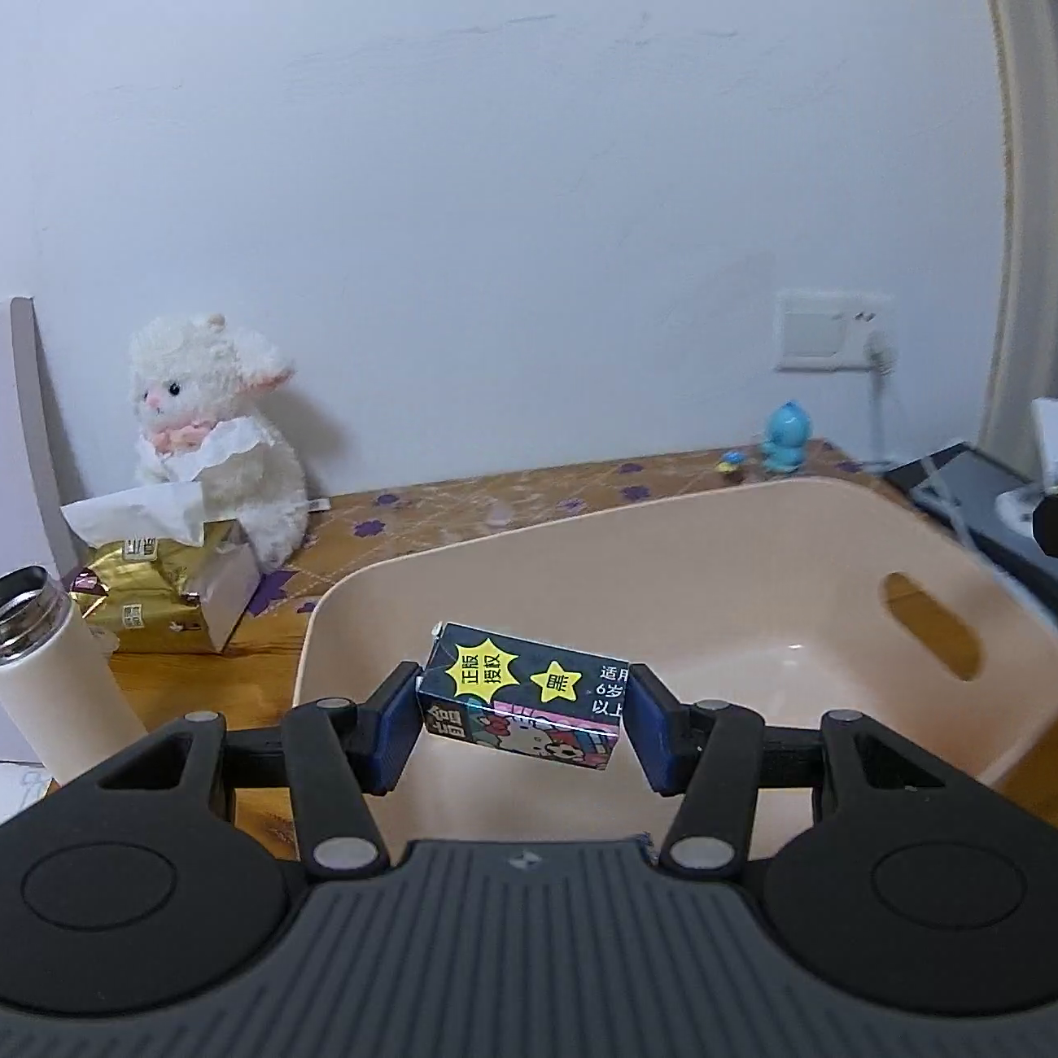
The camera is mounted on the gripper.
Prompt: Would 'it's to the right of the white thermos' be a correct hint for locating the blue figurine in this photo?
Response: Yes

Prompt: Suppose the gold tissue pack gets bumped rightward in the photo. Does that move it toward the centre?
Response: Yes

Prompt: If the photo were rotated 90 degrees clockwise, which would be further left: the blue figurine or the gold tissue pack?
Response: The gold tissue pack

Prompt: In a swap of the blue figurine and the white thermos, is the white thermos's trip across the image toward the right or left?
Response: Right

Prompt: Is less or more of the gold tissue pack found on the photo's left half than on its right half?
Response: More

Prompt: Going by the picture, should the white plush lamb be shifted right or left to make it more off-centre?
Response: Left

